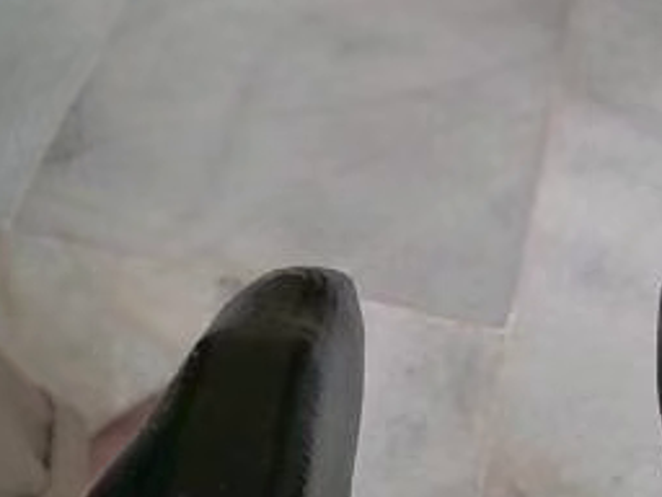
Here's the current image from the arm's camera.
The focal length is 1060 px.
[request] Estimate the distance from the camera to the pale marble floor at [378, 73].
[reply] The depth is 77.7 centimeters.
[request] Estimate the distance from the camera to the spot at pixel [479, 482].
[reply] The depth is 66.1 centimeters.
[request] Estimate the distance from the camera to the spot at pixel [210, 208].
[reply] The depth is 77.9 centimeters.
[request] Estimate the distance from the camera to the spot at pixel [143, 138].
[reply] The depth is 81.8 centimeters.
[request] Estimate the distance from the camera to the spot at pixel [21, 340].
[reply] The depth is 79.2 centimeters.
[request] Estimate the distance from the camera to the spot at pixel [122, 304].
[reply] The depth is 77.7 centimeters.
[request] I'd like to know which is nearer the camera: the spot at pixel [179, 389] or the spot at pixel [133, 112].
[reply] That would be the spot at pixel [179, 389].
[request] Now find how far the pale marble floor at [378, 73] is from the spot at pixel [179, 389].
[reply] It comes to 71.7 centimeters.
